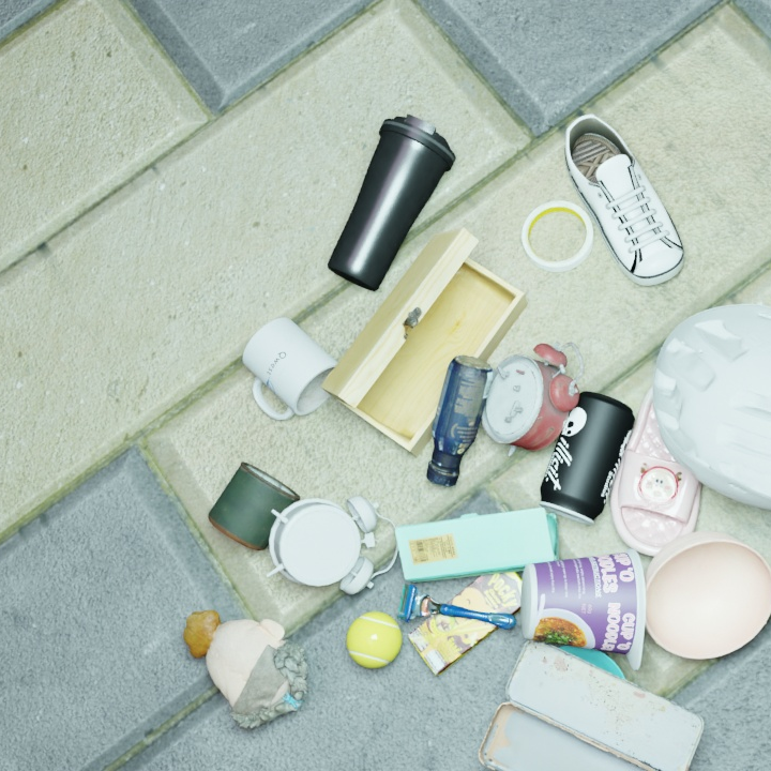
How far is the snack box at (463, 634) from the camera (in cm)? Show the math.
Edges: (419, 655), (519, 576)
Actual size across the view ~ 15.3 cm
Size in the image = sqrt((519 - 419)**2 + (655 - 576)**2) = 127 px
Focal length ~ 980 px
Depth = focal length * actual size / size in the image = 980 * 15.3 / 127 = 118.1 cm
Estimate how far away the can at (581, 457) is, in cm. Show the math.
Edges: (607, 395), (565, 515)
Actual size across the view ~ 15.2 cm
Size in the image = sqrt((607 - 565)**2 + (515 - 395)**2) = 127 px
Depth = focal length * actual size / size in the image = 980 * 15.2 / 127 = 117.3 cm
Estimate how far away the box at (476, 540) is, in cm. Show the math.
Edges: (397, 555), (557, 534)
Actual size across the view ~ 18.9 cm
Size in the image = sqrt((557 - 397)**2 + (555 - 534)**2) = 161 px
Depth = focal length * actual size / size in the image = 980 * 18.9 / 161 = 115.0 cm
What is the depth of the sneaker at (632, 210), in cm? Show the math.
Edges: (577, 118), (667, 281)
Actual size across the view ~ 23.7 cm
Size in the image = sqrt((667 - 577)**2 + (281 - 118)**2) = 186 px
Depth = focal length * actual size / size in the image = 980 * 23.7 / 186 = 124.9 cm
